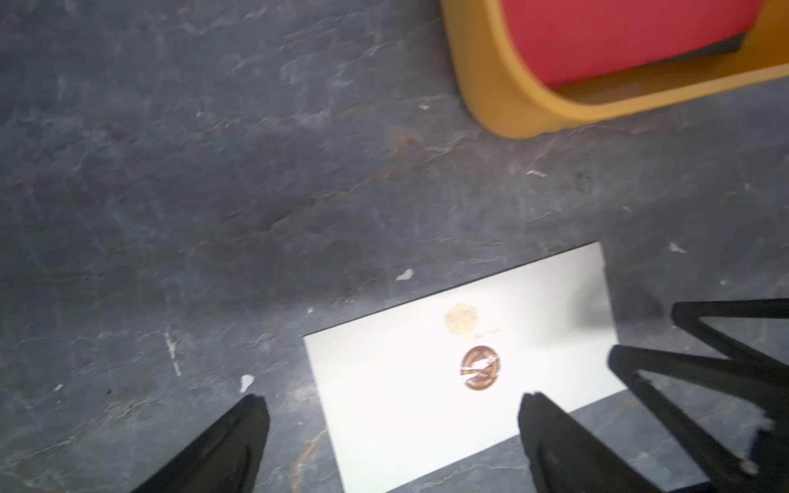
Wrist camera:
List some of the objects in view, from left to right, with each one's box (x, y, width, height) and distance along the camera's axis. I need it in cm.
white card: [305, 243, 319, 250]; 18.8 cm
copper coin: [460, 346, 41, 44]; 19.7 cm

